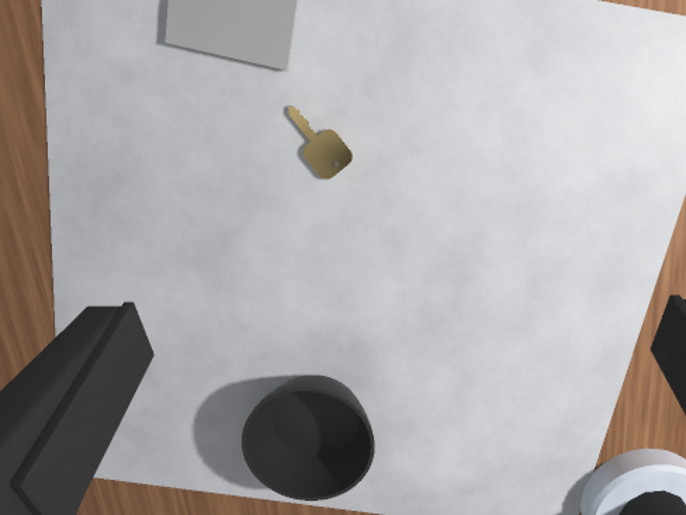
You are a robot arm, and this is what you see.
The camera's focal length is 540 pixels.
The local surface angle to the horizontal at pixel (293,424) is 0°.
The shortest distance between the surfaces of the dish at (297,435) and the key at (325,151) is 12.8 cm.
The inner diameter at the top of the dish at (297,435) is 8.1 cm.
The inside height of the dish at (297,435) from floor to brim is 3.3 cm.
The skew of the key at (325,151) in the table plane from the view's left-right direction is 51°.
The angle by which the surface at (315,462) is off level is 68°.
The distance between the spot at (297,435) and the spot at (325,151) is 20.0 cm.
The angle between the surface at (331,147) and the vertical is 90°.
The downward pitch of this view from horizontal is 73°.
